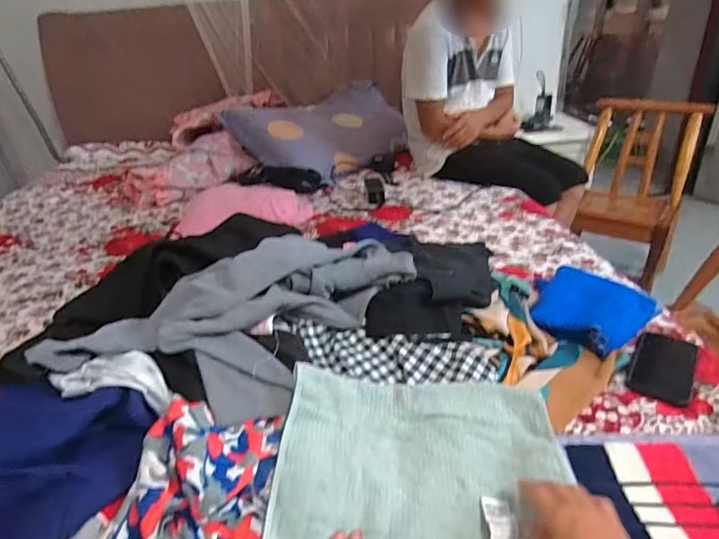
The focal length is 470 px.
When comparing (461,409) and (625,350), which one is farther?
(625,350)

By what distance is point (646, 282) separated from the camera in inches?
62.35

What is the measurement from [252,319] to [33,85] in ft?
5.826

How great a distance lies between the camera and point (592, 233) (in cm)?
186.7

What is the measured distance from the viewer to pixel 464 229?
3.914 ft

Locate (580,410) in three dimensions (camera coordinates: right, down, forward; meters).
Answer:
(0.296, 0.189, 0.628)

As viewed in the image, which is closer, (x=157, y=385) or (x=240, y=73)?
(x=157, y=385)

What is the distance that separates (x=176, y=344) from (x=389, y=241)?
597mm

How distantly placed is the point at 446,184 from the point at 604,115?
69.3cm

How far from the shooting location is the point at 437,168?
151.8 cm

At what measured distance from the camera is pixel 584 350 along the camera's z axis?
733 millimetres

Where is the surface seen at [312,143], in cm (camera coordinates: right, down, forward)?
(-15.8, -42.3, 157.2)

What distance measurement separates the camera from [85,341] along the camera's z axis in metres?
0.551

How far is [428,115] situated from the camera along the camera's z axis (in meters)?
1.445

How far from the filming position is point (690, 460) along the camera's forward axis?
1.725 ft

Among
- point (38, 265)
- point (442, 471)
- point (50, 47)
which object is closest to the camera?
point (442, 471)

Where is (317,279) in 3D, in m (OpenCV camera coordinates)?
(-0.062, 0.014, 0.686)

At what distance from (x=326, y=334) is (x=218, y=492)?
0.281 meters

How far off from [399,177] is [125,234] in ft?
2.781

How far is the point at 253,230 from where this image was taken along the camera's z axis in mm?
852

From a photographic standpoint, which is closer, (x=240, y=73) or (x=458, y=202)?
(x=458, y=202)

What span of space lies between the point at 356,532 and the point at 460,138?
1219 mm

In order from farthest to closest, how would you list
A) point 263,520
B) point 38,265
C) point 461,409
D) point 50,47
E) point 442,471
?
point 50,47, point 38,265, point 461,409, point 442,471, point 263,520
